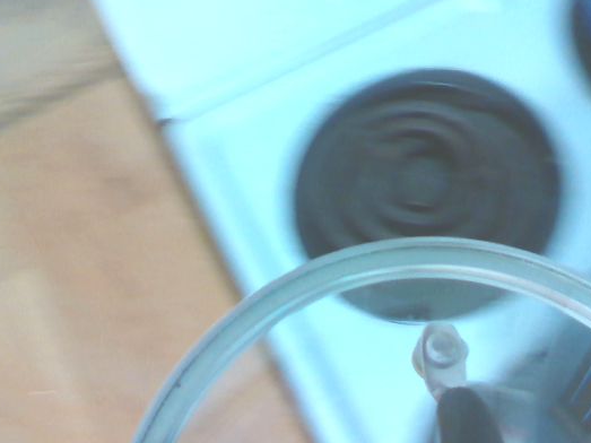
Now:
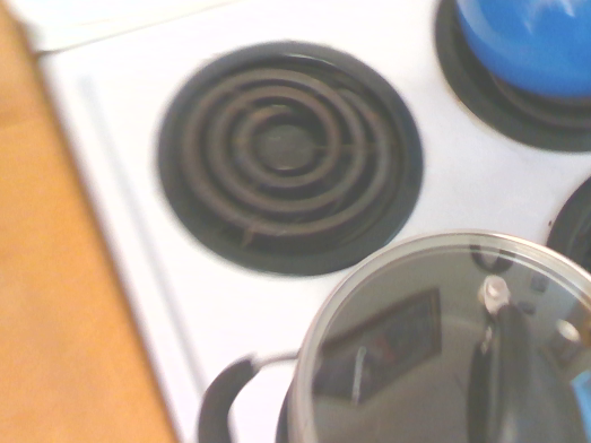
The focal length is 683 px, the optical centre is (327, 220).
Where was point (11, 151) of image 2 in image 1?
[151, 235]
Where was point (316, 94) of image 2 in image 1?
[448, 121]
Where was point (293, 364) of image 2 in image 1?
hidden
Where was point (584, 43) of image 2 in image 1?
out of view
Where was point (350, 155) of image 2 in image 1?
[499, 180]
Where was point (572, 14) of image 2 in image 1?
out of view
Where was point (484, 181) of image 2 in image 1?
out of view
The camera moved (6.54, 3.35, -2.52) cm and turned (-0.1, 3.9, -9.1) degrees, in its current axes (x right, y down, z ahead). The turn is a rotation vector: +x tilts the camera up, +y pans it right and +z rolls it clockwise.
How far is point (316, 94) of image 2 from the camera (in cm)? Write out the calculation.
Same point in image 1: (448, 121)
Lens distortion: small
With the camera's turn undone = (448, 121) rotated by (0.1, -3.9, 9.1) degrees = (415, 137)
Parallax in x = 415 - 316 = 99 px
Pixels from centre = 415 - 327 = 88 px
Depth = (focal length * move right - pixels from centre * move ahead) / parallax = (683 * 6.54 - 88 * (-2.52)) / 99 = (4466.82 - (-221.76)) / 99 = 4688.58 / 99 = 47.4 cm
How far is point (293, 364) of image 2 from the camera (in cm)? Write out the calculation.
Same point in image 1: hidden, so can't triangulate
Estimated depth: about 41.8 cm
